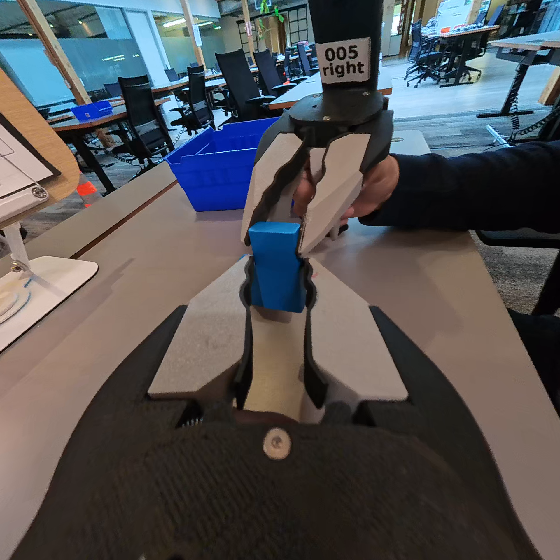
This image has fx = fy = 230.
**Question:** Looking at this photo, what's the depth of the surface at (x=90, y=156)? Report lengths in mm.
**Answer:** 2420 millimetres.

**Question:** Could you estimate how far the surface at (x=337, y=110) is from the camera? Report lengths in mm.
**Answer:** 178 millimetres.

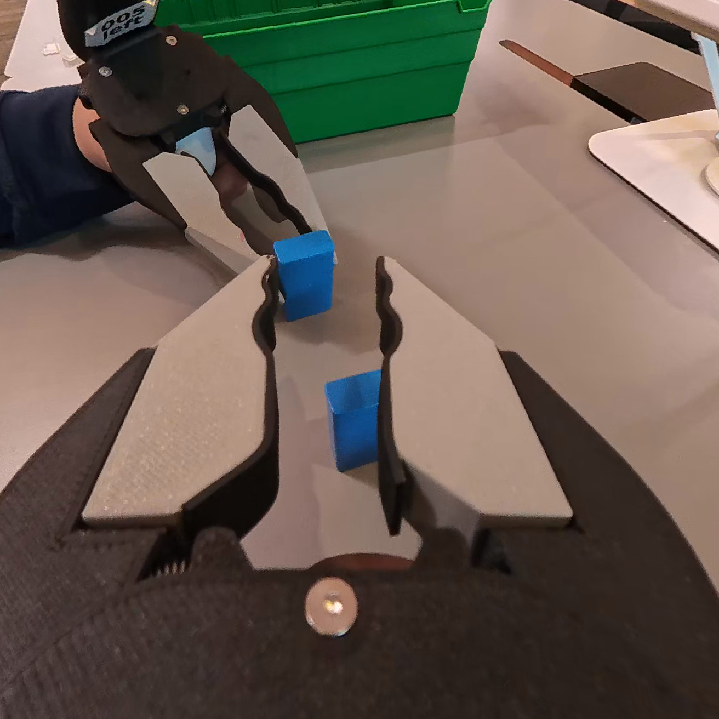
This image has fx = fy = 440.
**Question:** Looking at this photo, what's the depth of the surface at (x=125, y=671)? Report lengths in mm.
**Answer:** 48 millimetres.

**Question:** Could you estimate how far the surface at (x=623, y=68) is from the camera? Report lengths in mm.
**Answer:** 467 millimetres.

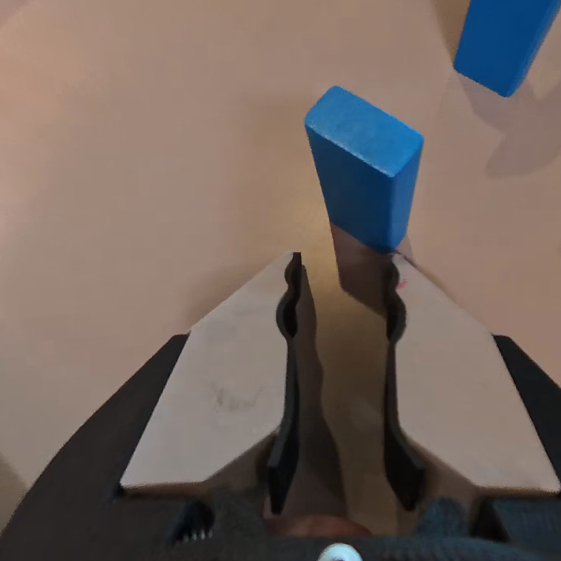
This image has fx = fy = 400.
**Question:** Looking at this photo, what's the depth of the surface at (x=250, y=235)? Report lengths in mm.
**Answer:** 168 millimetres.

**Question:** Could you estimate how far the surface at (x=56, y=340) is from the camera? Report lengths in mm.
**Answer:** 172 millimetres.

